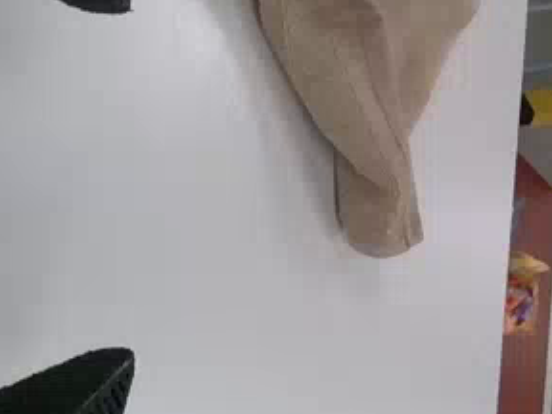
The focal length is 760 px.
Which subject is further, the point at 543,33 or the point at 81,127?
the point at 543,33

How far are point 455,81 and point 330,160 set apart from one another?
18.8 cm

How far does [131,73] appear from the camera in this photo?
1.137 feet

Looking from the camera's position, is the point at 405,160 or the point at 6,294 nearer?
the point at 6,294

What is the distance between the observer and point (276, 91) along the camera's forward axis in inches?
16.55

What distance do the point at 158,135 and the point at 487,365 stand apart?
384 millimetres

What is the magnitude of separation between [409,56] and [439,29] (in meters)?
0.033

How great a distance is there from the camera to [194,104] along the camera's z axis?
0.374 metres

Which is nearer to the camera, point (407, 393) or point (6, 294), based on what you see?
point (6, 294)

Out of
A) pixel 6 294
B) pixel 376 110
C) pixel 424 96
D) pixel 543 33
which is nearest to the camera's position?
pixel 6 294

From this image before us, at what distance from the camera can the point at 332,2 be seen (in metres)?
0.418

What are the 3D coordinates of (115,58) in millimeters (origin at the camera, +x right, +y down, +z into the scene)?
(-67, -64, 340)

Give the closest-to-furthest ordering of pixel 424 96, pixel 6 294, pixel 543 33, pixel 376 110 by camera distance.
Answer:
pixel 6 294
pixel 376 110
pixel 424 96
pixel 543 33

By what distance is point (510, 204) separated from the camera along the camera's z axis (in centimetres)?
66.6

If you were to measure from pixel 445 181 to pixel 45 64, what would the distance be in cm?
33.8

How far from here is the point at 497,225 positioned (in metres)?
0.641

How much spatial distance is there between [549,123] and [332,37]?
86.86 inches

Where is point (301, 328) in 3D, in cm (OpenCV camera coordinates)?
(1.6, 6.8, 43.2)

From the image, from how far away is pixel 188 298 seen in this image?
1.211ft

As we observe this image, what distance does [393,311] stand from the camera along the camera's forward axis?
50.6 cm

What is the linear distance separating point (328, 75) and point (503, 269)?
12.58 inches

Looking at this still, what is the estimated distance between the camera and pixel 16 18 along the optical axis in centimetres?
30.5

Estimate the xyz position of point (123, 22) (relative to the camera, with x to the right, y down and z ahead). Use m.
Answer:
(-0.065, -0.081, 0.344)
